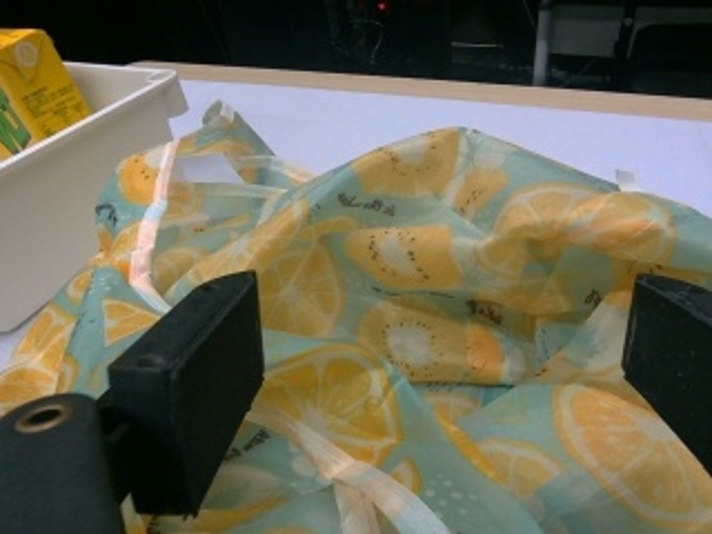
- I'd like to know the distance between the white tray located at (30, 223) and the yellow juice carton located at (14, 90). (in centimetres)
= 10.8
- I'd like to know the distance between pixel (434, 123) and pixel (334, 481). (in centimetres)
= 33.4
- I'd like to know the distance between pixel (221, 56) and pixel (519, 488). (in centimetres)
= 165.9
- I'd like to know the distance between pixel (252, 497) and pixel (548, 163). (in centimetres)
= 12.7
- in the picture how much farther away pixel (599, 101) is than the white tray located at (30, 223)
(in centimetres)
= 15.3
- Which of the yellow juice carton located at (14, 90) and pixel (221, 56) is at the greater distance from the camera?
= pixel (221, 56)
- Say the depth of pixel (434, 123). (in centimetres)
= 39.1
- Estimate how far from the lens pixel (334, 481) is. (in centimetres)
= 10.9
